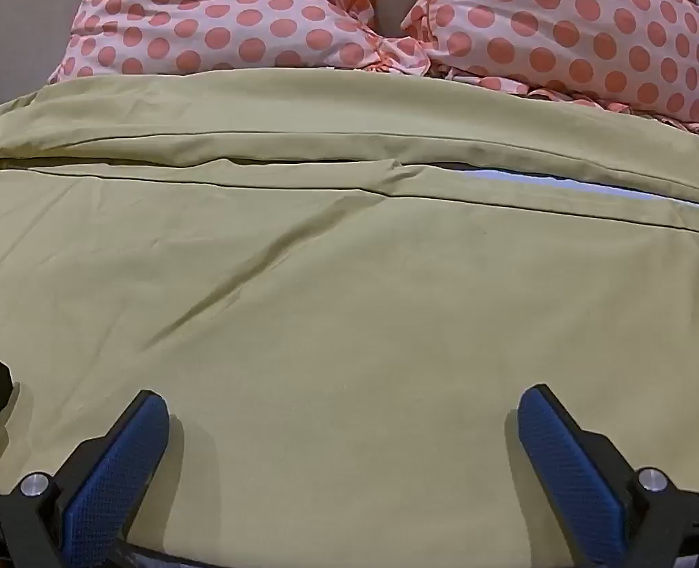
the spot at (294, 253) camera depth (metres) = 0.170
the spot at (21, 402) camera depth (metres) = 0.110
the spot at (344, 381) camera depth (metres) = 0.125
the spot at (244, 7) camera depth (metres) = 0.387
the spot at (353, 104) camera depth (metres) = 0.310
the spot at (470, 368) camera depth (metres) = 0.128
